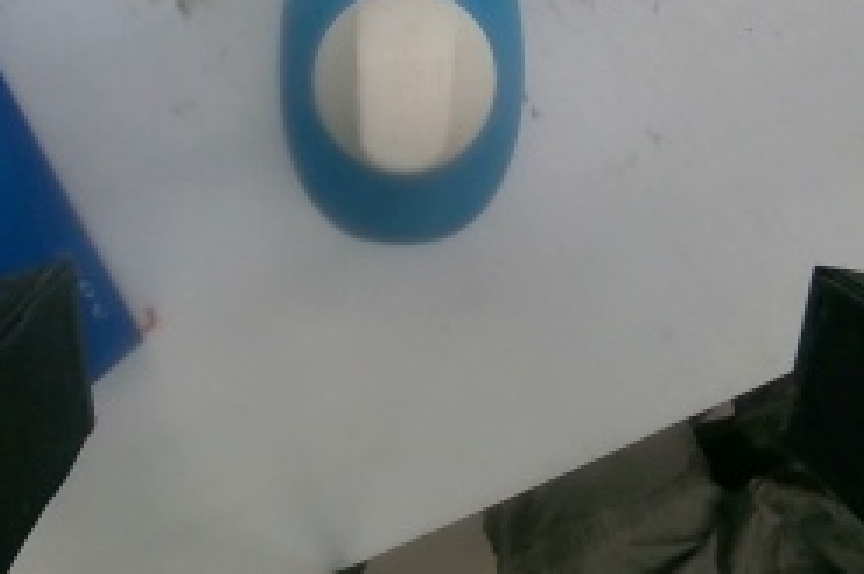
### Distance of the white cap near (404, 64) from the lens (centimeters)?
12.6 cm.

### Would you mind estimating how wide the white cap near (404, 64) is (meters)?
0.031 m.

